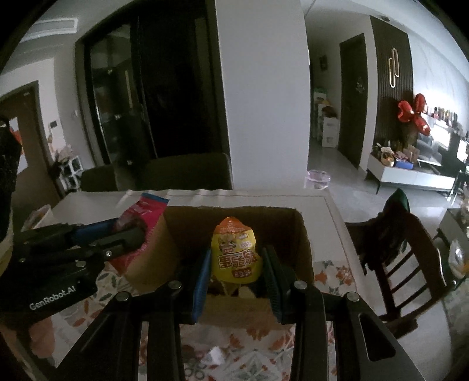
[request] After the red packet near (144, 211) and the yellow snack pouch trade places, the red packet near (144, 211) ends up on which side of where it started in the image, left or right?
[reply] right
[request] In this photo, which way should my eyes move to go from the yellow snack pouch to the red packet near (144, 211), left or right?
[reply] left
